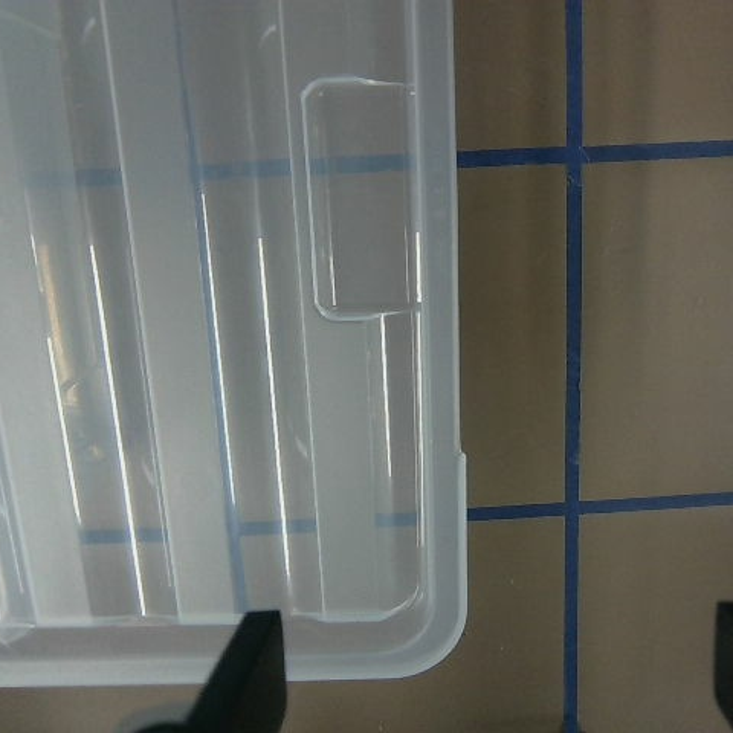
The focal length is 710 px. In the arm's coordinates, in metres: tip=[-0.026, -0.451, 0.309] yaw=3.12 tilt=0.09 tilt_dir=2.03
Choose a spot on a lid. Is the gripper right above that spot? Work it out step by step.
Lid: pixel (203, 248)
Going straight down, the gripper lands at: (453, 420)
Gap right in the picture: about -0.148 m
Gap up in the picture: about 0.080 m
Picture right, in the arm's axes = (cos(yaw), sin(yaw)) = (cos(3.12), sin(3.12)) = (-1.000, 0.022)
Picture up, in the arm's axes = (-sin(yaw), cos(yaw)) = (-0.022, -1.000)
Move = gap right * picture right + gap up * picture up = -0.148 * (-1.000, 0.022) + 0.080 * (-0.022, -1.000) = (0.146, -0.083) m
Target = tip + move = (-0.026, -0.451) + (0.146, -0.083) = (0.120, -0.534) m
Length of the move = sqrt(0.146^2 + (-0.083)^2) = 0.168 m
Lined up (within 0.02 m)? 0.168 >= 0.02, so no
